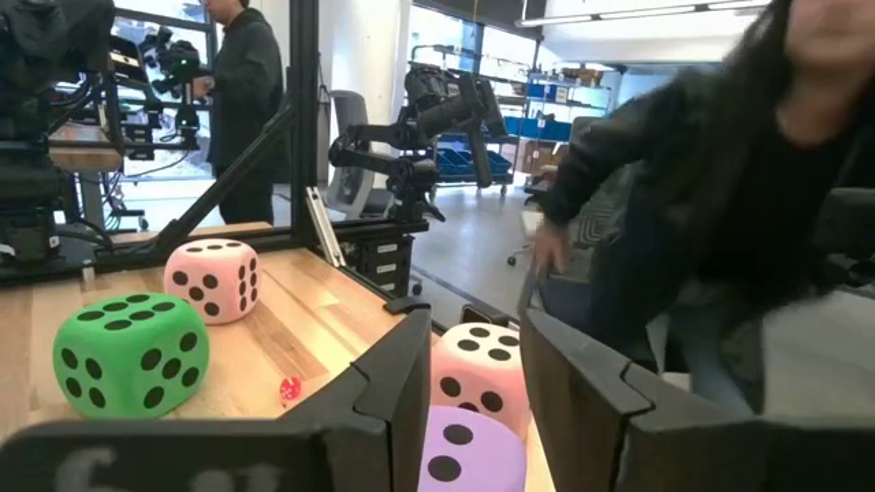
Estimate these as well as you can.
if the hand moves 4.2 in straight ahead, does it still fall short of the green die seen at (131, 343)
Yes.
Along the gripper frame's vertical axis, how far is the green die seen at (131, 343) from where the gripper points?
Down: 4.6 in.
